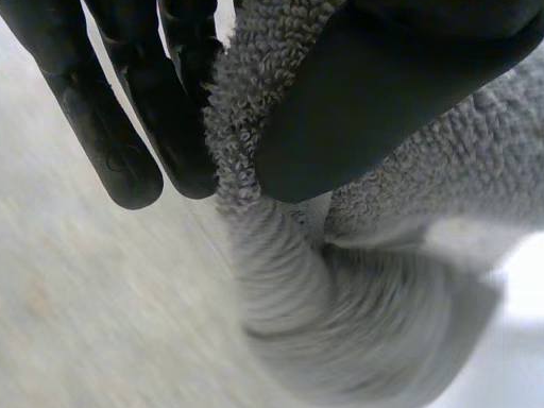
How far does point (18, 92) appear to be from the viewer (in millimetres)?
582

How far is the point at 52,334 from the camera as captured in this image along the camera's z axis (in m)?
0.533

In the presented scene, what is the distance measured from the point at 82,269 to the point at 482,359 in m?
0.564

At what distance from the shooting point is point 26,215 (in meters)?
0.553

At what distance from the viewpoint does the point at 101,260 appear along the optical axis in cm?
57.5

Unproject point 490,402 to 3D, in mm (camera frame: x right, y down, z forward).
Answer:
(256, 233, 502)

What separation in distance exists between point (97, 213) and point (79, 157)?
87 mm

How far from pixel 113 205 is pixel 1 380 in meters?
0.263

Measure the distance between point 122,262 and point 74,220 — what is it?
0.090m

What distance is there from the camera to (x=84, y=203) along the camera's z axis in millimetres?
584

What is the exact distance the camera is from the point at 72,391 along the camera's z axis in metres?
0.527

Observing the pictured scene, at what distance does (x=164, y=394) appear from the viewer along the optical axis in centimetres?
56.4

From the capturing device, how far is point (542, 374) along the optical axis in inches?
19.42

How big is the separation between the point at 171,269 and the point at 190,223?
0.074 m

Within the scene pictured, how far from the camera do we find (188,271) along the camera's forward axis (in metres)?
0.614

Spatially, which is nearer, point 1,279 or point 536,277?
point 1,279

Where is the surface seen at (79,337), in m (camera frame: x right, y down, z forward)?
(-0.258, 0.179, 0.544)

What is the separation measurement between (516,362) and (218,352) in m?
0.389

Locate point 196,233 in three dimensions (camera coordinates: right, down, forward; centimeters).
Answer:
(-11.6, 4.4, 63.0)
